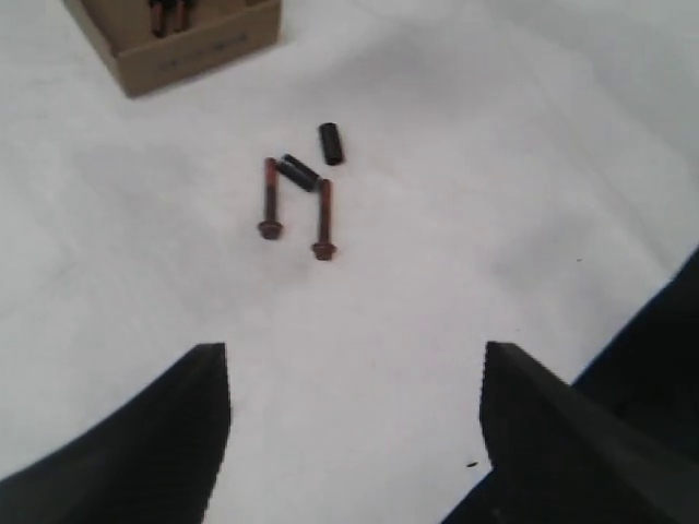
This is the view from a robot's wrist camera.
Prompt: Which of the two, pixel (82, 59) or pixel (667, 142), is further from the camera?
Response: pixel (667, 142)

Prompt: Which of the two, pixel (4, 198) or pixel (241, 111), is further from the camera?
Response: pixel (241, 111)

Prompt: What's the depth to pixel (356, 62) in centimetres?
Response: roughly 50.6 cm

Prompt: What is the distance between pixel (262, 97) and pixel (4, 198), measured point to point in centimetres?
Response: roughly 21.1 cm

